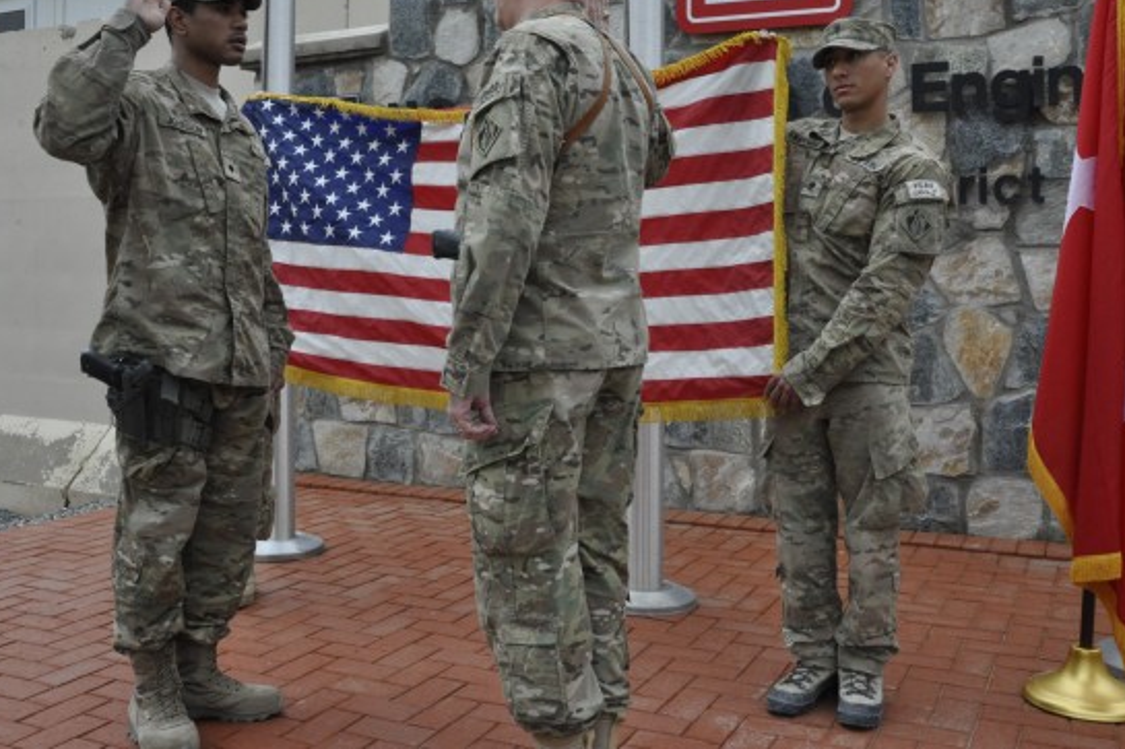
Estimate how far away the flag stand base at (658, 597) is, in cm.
405.9
